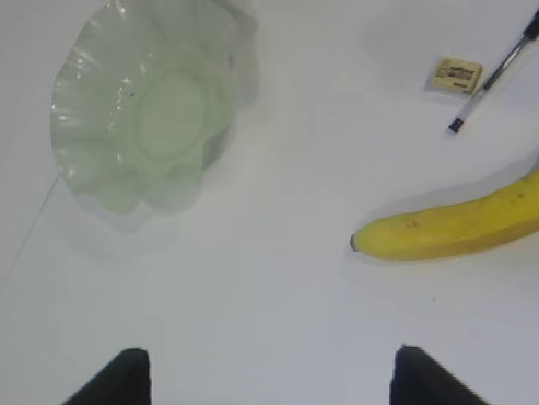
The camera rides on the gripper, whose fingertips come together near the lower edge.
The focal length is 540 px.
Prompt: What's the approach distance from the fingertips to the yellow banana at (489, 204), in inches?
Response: ~10 in.

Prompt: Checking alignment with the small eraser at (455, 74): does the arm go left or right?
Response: Right.

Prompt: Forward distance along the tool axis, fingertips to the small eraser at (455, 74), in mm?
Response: ~328 mm.

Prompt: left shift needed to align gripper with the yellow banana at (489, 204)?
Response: No.

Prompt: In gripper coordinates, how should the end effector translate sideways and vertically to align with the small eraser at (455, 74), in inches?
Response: Right by 6 in; up by 2 in.

